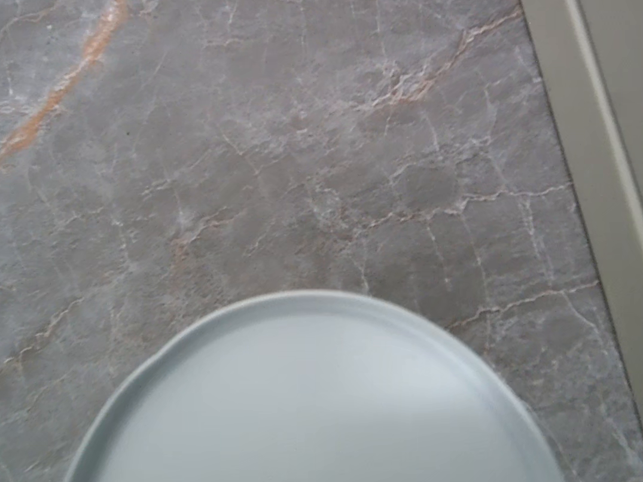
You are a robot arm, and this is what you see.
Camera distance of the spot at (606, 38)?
approx. 11.2 centimeters
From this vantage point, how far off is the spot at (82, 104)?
approx. 13.3 centimeters
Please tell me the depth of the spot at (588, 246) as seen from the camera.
approx. 12.6 centimeters
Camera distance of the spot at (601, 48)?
approx. 11.4 centimeters
